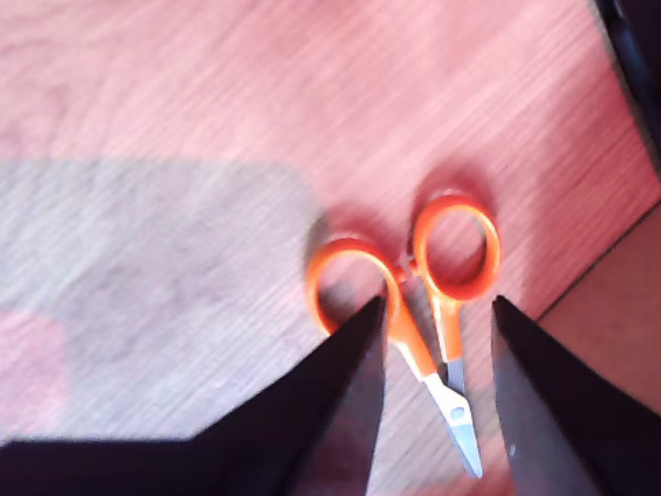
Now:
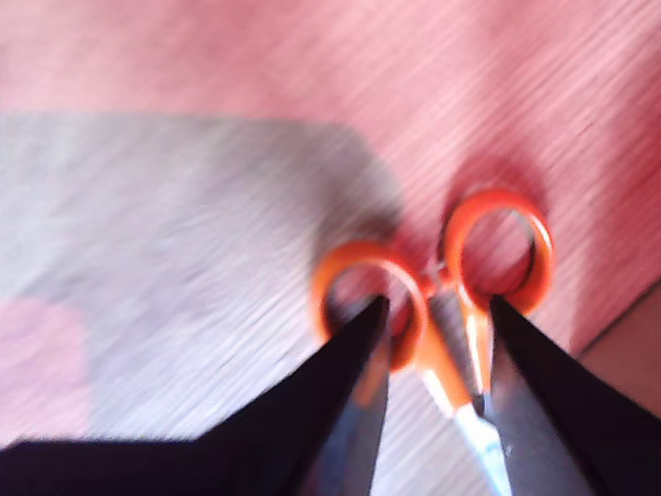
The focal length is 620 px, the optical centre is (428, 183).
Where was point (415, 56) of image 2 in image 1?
[388, 90]
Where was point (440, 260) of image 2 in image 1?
[410, 253]
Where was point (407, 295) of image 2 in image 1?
[384, 282]
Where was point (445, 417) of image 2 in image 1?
[418, 385]
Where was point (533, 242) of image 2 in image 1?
[484, 239]
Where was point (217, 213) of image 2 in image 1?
[231, 216]
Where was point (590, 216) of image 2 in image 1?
[531, 216]
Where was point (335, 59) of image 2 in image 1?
[325, 93]
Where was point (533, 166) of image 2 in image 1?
[483, 175]
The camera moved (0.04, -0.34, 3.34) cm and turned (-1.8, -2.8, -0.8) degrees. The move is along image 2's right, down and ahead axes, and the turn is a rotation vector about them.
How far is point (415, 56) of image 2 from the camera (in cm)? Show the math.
Match in image 1: (388, 90)
Lens distortion: small
With the camera's turn undone = (388, 90) rotated by (1.8, 2.8, 0.8) degrees = (420, 70)
Shift in y = 70 - 56 = 14 px
Pixels from centre = 70 - 183 = -113 px
Depth = (focal length × move down - pixels from centre × move ahead) / shift = (620 × (-0.34) - (-113) × 3.34) / 14 = (-210.8 - (-377.42)) / 14 = 166.62 / 14 = 11.9 cm
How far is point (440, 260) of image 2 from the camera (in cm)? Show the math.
Match in image 1: (410, 253)
Lens distortion: small
With the camera's turn undone = (410, 253) rotated by (1.8, 2.8, 0.8) degrees = (439, 233)
Shift in y = 233 - 260 = -27 px
Pixels from centre = 233 - 183 = 50 px
Depth = (focal length × move down - pixels from centre × move ahead) / shift = (620 × (-0.34) - 50 × 3.34) / (-27) = (-210.8 - 167) / (-27) = -377.8 / (-27) = 14.0 cm
